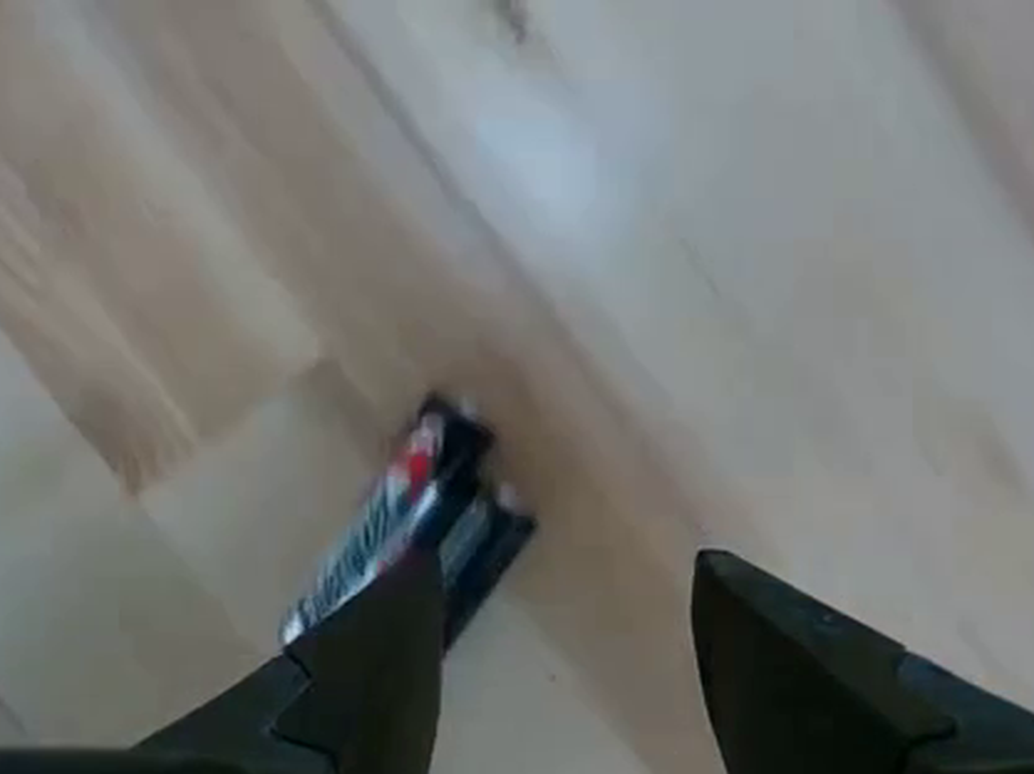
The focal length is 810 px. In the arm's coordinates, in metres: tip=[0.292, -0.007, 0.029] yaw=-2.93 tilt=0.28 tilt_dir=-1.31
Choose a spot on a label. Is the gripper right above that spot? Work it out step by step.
Label: at (405, 527)
Going straight down, the gripper lands at: (549, 538)
Gap right in the image ≈ -0.024 m
Gap up in the image ≈ 0.004 m
Image right, in the arm's axes = (cos(yaw), sin(yaw)) = (cos(-2.93), sin(-2.93)) = (-0.978, -0.210)
Image up, in the arm's axes = (-sin(yaw), cos(yaw)) = (0.210, -0.978)
Move = gap right × image right + gap up × image up = -0.024 × (-0.978, -0.210) + 0.004 × (0.210, -0.978) = (0.024, 0.001) m
Target = tip + move = (0.292, -0.007) + (0.024, 0.001) = (0.316, -0.006) m
Distance to move = √(0.024² + 0.001²) = 0.024 m
Lined up (within 0.02 m)? 0.024 ≥ 0.02, so no
